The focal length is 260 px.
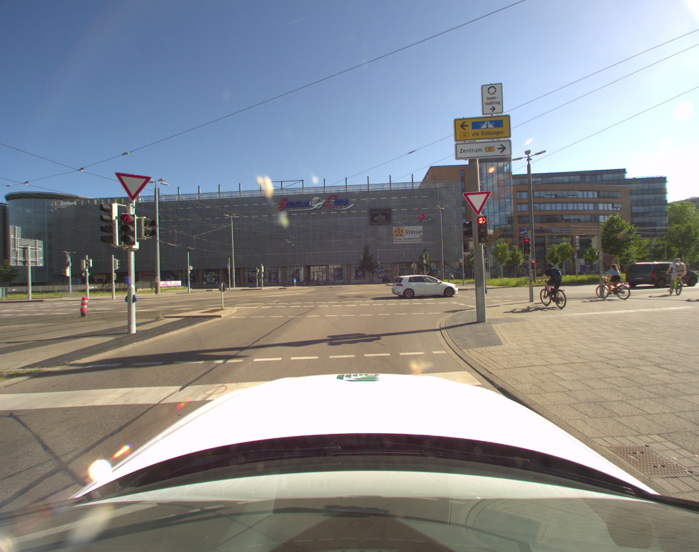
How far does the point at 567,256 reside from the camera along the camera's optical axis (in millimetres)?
43221

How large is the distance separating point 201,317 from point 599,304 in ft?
50.1

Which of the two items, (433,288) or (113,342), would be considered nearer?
(113,342)

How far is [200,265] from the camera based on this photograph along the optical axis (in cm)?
6521

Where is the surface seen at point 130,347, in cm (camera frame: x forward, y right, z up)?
(574, -491, -158)

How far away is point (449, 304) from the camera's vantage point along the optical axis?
12.9 metres

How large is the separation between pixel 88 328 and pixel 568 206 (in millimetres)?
88782

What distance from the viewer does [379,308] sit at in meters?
11.8

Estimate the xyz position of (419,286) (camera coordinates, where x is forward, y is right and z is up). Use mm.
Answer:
(16264, 4031, -730)

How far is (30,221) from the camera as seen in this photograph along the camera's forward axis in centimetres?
6637

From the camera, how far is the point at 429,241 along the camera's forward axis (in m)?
61.9

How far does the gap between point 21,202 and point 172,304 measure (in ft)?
300

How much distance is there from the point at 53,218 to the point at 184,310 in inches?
3559

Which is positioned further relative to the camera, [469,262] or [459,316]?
[469,262]

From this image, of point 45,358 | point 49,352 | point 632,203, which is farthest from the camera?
point 632,203

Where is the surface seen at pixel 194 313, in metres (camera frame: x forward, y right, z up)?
(10.24, -6.27, -1.51)

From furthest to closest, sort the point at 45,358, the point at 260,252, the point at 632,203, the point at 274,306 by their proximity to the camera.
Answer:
the point at 632,203
the point at 260,252
the point at 274,306
the point at 45,358

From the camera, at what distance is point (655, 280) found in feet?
60.4

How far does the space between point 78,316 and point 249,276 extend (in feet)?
182

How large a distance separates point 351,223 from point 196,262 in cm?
3966

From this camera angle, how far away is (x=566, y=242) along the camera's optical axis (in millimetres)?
43196

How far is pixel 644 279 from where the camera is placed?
1872 cm
